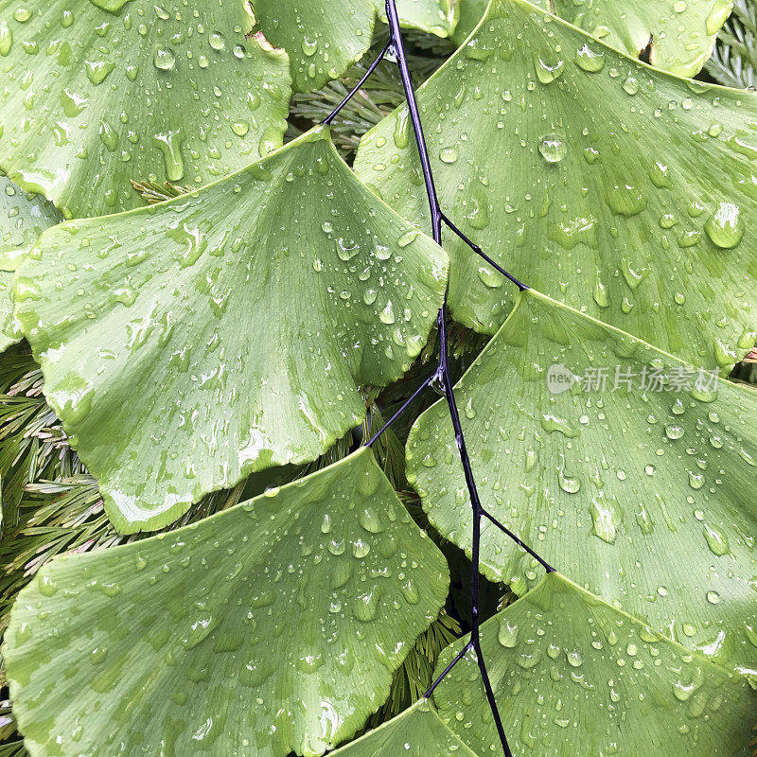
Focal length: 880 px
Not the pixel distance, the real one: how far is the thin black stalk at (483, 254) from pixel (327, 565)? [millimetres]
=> They're about 47 mm apart.
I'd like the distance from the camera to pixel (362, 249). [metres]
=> Depth: 0.116 m.
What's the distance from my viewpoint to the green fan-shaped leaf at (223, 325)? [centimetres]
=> Maybe 11.4 cm.
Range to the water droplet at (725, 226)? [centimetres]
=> I'd say 12.2 cm.
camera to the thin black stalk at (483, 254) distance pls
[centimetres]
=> Close to 12.0 cm.
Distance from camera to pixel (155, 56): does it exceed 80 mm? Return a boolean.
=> true
